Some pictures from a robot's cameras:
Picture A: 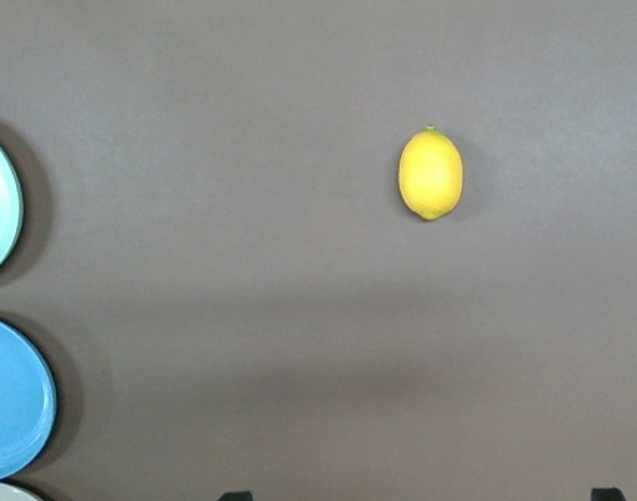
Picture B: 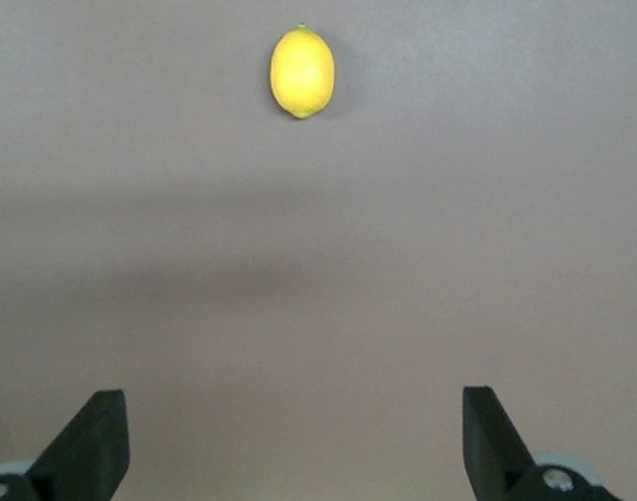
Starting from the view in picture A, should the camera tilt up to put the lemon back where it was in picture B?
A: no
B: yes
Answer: A: no
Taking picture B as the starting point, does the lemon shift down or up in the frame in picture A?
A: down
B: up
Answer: A: down
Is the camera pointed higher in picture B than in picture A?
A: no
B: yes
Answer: A: no
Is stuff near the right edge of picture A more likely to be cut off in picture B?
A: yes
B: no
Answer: B: no
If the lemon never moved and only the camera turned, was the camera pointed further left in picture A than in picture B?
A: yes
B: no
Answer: A: yes
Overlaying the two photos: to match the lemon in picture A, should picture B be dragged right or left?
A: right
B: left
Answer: A: right
